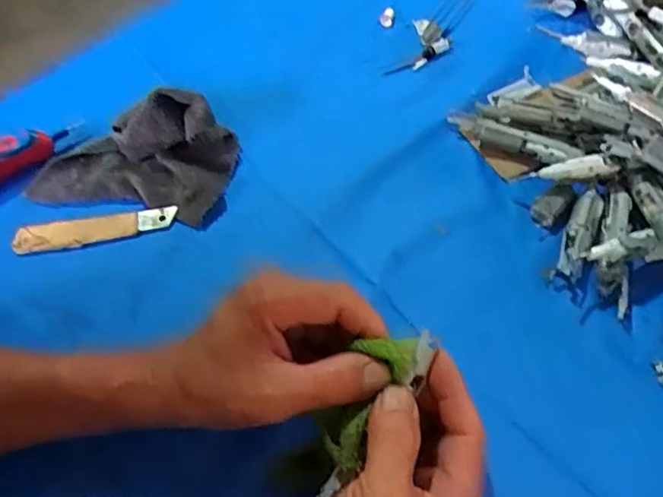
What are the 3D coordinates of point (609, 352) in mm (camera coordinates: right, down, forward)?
(190, 71, 404)

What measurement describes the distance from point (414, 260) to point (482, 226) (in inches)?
2.40

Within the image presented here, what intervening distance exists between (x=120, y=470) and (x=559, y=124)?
41.7cm

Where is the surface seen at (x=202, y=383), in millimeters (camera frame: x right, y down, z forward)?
(-69, 73, 318)

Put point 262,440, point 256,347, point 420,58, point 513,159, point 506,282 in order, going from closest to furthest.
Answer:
point 256,347 → point 262,440 → point 506,282 → point 513,159 → point 420,58

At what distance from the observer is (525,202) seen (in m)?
0.462

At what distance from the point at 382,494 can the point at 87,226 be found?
30.9cm

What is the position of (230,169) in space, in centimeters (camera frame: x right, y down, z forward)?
(-8.4, -6.6, 49.4)

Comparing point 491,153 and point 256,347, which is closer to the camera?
point 256,347

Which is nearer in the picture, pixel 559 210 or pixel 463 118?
pixel 559 210

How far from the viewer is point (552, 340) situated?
41.6 centimetres

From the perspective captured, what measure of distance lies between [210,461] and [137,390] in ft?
0.237

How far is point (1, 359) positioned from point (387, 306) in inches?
9.82

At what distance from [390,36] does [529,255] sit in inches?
10.91

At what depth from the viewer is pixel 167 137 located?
19.12 inches

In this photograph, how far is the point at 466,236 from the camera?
457 millimetres

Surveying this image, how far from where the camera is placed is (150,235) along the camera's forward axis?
0.458m

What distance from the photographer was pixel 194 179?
47.3 cm

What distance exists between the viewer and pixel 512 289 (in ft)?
1.427

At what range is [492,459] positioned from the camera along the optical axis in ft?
1.259

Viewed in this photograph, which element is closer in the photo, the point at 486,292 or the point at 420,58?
the point at 486,292

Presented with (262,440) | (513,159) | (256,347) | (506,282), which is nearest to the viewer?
(256,347)

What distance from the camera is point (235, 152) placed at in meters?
0.493
